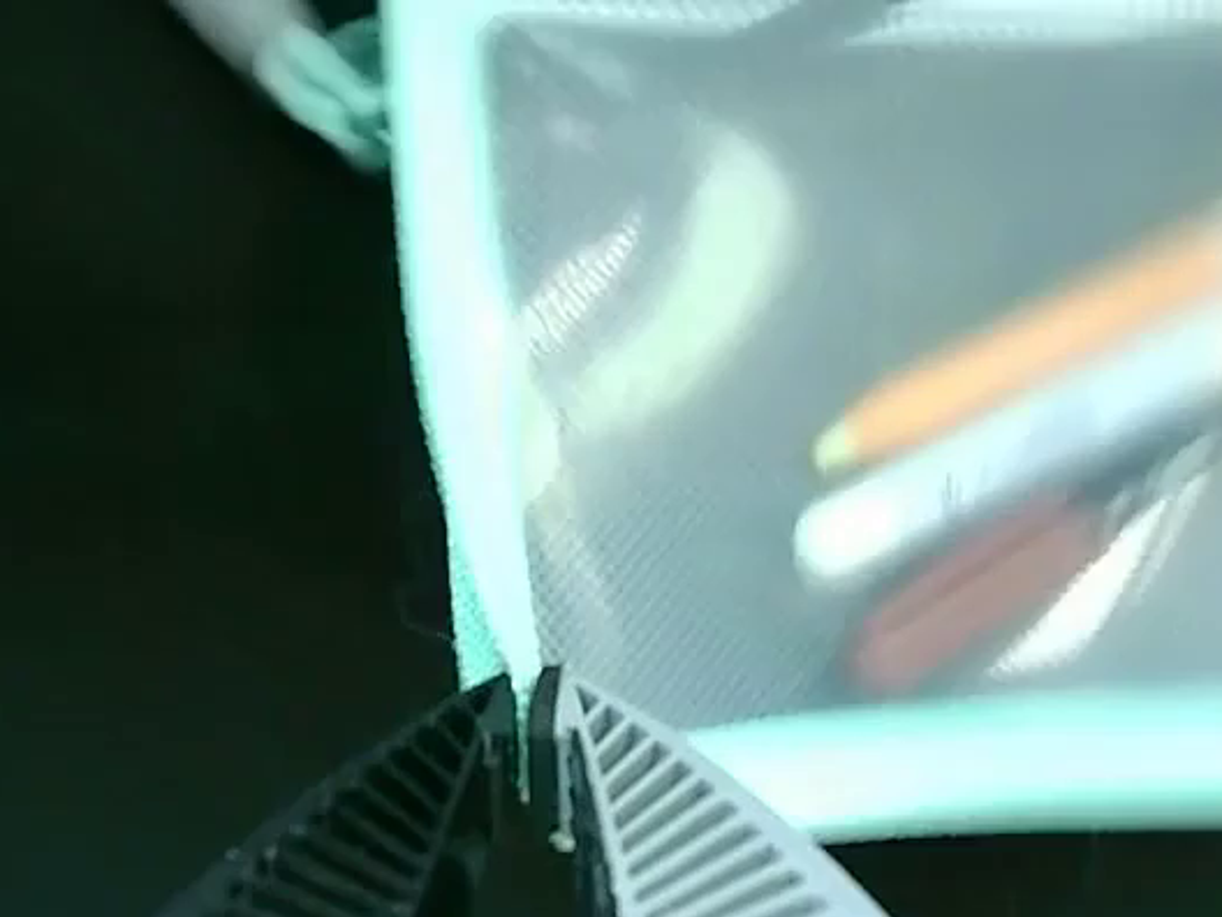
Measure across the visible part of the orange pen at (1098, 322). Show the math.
Actual size ≈ 1.3 cm
Opposite edges: (1079, 284), (1111, 346)
Size in pixels = √((1111 − 1079)² + (346 − 284)²) = 70 px
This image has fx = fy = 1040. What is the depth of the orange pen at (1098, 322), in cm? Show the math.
Depth = focal length × actual size / size in pixels = 1040 × 1.3 / 70 = 19.3 cm
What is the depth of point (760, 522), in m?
0.186
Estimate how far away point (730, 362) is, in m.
0.193
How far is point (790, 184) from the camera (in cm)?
20.1
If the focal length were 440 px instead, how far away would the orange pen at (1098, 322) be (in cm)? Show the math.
Depth = focal length × actual size / size in pixels = 440 × 1.3 / 70 = 8.2 cm
